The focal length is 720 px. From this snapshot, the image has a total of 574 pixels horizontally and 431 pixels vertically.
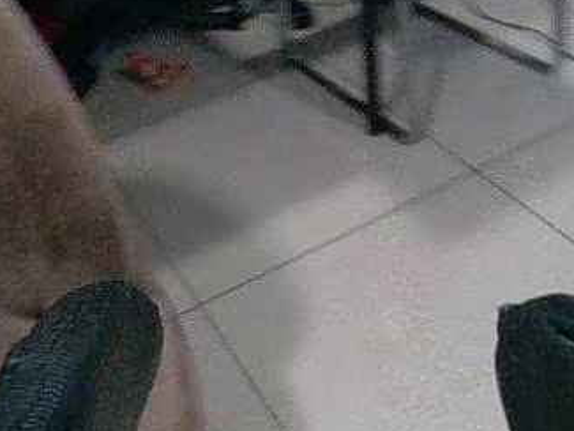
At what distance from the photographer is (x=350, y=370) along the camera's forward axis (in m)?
0.973

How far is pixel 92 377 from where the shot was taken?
72mm

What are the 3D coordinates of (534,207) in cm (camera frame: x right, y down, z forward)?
(39.6, -1.1, 116.6)

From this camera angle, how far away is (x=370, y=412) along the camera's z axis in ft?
3.023

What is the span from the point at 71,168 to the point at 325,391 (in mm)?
540

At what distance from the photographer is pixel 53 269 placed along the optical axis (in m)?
0.558

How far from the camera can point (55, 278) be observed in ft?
1.841

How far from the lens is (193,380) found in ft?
1.934

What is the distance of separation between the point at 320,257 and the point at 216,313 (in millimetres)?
190

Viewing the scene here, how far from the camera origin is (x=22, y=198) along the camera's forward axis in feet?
1.757

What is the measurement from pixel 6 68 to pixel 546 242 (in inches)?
33.16

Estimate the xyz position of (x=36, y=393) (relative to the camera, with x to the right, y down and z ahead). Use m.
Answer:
(-0.024, 0.017, 0.068)

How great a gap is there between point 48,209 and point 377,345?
1.908 ft

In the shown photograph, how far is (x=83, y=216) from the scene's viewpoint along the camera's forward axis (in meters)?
0.549

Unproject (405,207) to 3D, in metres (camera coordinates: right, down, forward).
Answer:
(0.197, -0.011, 1.210)

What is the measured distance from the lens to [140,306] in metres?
0.093

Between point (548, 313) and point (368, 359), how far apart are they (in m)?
0.918
